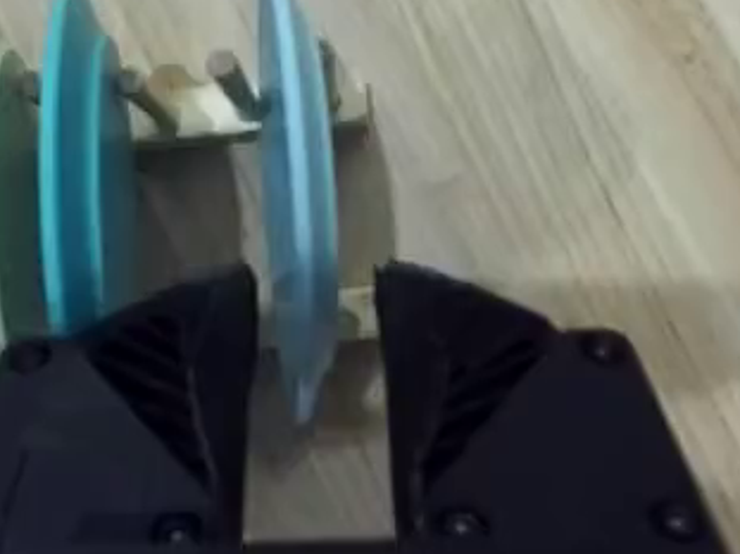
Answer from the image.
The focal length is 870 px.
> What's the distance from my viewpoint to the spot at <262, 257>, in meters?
Approx. 0.282 m
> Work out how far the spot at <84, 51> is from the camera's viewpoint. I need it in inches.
Approx. 7.7 in
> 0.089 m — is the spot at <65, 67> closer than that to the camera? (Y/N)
N
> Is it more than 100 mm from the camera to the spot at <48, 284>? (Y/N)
Y
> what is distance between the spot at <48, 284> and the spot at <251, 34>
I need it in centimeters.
Approx. 13.3 cm
